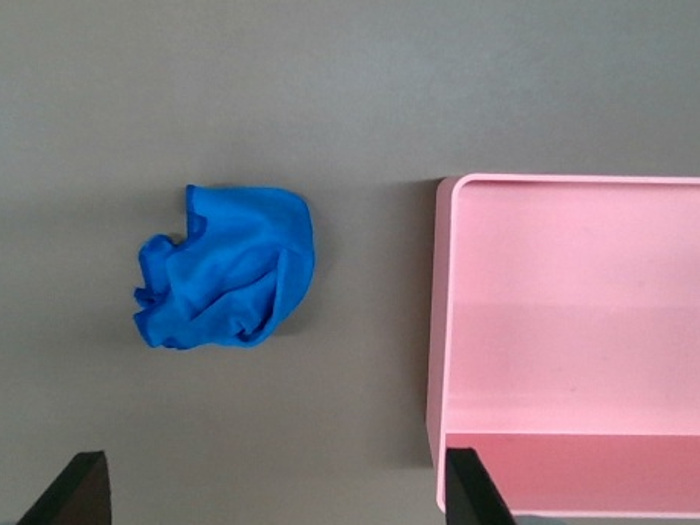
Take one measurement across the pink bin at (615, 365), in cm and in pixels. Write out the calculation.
Physical size ≈ 25.4 cm
Edge pixels: (612, 515), (619, 177)
Size in pixels = √((619 - 612)² + (515 - 177)²) = 338 px
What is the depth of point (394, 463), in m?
0.522
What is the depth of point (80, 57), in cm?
46.0
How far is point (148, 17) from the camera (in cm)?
45.4
